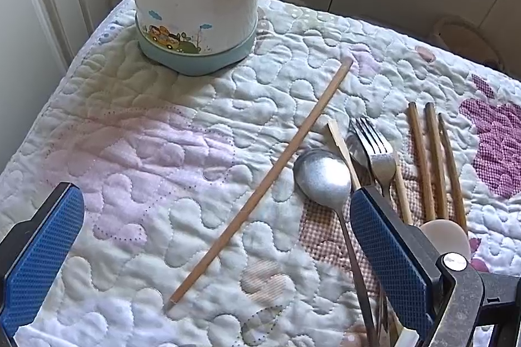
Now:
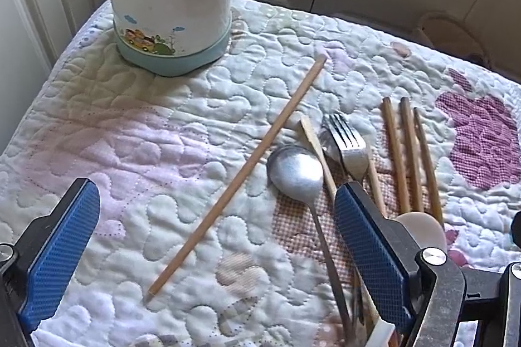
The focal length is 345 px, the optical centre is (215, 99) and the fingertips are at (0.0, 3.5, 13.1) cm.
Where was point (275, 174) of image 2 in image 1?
[302, 179]
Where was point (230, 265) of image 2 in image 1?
[255, 272]
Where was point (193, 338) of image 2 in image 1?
out of view
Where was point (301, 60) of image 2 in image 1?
[327, 62]
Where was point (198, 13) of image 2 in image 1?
[225, 11]
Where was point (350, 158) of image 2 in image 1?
[377, 163]
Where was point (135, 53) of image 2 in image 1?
[158, 50]
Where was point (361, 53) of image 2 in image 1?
[387, 56]
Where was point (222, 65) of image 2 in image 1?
[247, 65]
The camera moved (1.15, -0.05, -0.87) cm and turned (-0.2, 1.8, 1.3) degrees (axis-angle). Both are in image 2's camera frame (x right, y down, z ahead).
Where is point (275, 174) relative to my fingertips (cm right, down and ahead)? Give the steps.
Same point in image 1: (302, 179)
Lens distortion: too large to triangulate
Estimated depth: about 23.9 cm
Right of the camera: about 4.3 cm
Down from the camera: about 5.3 cm
From the fingertips = (right, down, depth) - fingertips = (4.3, 5.3, 23.9) - (0.0, 3.5, 13.1) = (4.3, 1.8, 10.8) cm
Would the fingertips close on that exact spot? no
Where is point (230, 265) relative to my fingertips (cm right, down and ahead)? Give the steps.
Same point in image 1: (255, 272)
Lens distortion: too large to triangulate
Estimated depth: about 20.1 cm
Right of the camera: about 1.0 cm
Down from the camera: about 10.5 cm
From the fingertips = (right, down, depth) - fingertips = (1.0, 10.5, 20.1) - (0.0, 3.5, 13.1) = (1.0, 7.0, 7.0) cm
Would the fingertips close on that exact spot? no
